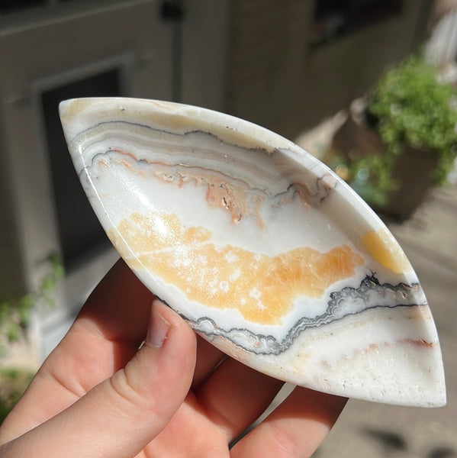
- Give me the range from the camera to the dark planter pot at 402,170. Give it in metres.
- Approximately 2.231 m.
